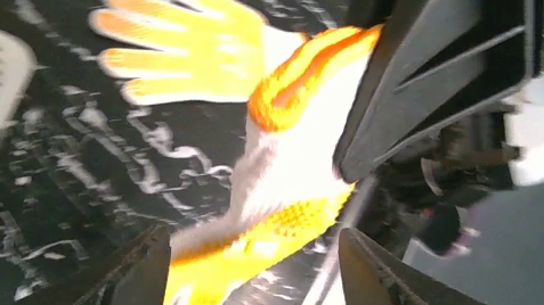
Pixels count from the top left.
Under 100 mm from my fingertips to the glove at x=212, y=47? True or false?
False

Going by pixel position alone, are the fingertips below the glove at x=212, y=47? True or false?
True

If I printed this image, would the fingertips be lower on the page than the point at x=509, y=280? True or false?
False

